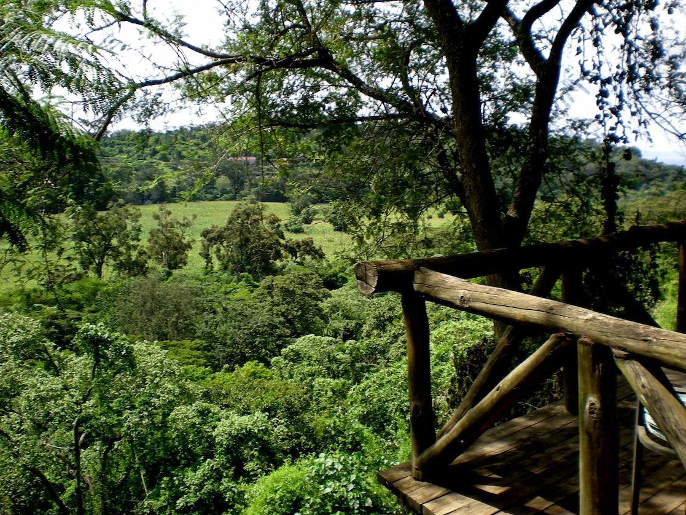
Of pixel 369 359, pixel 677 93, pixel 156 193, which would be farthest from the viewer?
pixel 156 193

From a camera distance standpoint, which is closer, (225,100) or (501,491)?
(501,491)

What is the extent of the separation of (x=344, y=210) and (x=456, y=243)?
1.96 metres

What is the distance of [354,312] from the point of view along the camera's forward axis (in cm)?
1835

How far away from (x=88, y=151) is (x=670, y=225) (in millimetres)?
3548

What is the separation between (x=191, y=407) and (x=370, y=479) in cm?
479

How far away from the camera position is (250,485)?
8.05 meters

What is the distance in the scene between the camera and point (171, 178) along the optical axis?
5.16 metres

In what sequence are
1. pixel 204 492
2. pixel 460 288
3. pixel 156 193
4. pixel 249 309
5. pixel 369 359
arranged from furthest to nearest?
pixel 156 193 > pixel 249 309 > pixel 369 359 > pixel 204 492 > pixel 460 288

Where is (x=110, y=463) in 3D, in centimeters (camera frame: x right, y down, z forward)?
(-445, 394, 1009)

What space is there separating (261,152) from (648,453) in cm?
359

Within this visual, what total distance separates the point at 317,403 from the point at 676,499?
8717mm

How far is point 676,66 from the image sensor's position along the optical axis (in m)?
5.41

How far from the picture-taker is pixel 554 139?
603cm

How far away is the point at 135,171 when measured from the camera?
488cm

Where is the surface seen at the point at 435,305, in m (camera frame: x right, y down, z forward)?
(2.28, 1.18, 12.71)

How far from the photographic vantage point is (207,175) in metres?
5.38

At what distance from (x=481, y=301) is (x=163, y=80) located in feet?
13.2

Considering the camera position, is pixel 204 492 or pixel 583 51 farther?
pixel 204 492

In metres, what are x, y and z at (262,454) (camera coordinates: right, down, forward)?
(-1.42, 3.49, 9.25)

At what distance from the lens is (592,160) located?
5638mm

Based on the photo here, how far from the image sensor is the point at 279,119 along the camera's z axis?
6135 millimetres
